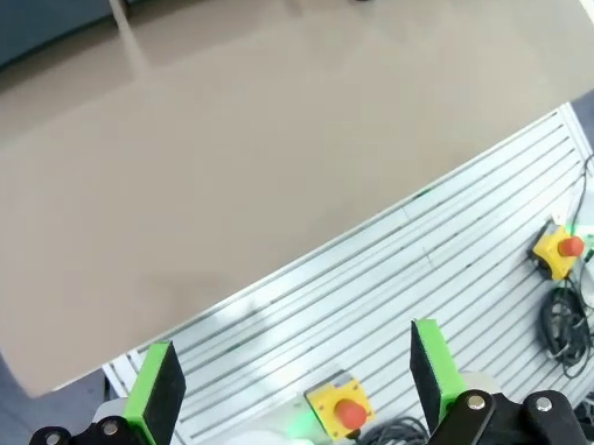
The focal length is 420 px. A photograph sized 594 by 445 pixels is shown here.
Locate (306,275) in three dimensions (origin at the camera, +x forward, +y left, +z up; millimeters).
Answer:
(634, -14, -80)

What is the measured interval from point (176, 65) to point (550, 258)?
0.690 meters

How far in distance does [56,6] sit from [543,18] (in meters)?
0.804

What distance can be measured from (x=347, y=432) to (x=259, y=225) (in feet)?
1.078

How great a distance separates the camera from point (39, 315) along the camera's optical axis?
0.415 meters

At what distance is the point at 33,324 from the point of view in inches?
16.21

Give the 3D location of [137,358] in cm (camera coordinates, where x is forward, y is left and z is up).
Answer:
(56.6, 23.2, -19.8)

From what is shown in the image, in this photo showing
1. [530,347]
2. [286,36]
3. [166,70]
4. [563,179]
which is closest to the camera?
[166,70]

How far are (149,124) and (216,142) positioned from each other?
3.26 inches

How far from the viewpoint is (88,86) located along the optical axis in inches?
17.88

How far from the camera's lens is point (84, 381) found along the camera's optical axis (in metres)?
1.202

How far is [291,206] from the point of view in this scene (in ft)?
1.624

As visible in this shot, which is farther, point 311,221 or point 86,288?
point 311,221

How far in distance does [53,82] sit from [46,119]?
0.050 meters

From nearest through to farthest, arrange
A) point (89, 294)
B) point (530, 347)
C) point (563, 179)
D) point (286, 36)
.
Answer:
1. point (89, 294)
2. point (286, 36)
3. point (530, 347)
4. point (563, 179)

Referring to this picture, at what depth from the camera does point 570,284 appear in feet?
2.377

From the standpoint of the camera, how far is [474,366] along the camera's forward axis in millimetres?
684

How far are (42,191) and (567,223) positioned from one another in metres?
0.917

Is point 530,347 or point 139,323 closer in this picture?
point 139,323

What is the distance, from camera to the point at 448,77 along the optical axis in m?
0.571

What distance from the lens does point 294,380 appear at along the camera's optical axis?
61.3 cm

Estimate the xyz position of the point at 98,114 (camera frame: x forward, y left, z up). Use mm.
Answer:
(454, 235, 128)

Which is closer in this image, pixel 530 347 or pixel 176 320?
pixel 176 320
